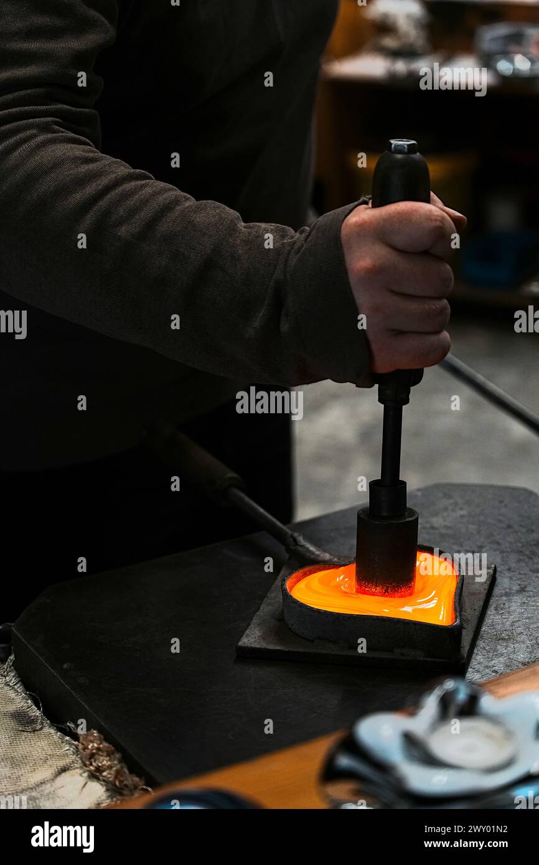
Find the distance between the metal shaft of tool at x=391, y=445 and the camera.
71.5 centimetres
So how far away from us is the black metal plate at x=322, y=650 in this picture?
71.3 centimetres
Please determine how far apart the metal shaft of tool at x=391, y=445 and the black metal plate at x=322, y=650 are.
9.7 centimetres
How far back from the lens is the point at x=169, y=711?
68.3 centimetres
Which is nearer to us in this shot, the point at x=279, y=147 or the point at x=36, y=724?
the point at x=36, y=724
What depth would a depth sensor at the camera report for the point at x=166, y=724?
67.5 centimetres
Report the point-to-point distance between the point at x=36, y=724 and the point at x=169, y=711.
6.9 centimetres
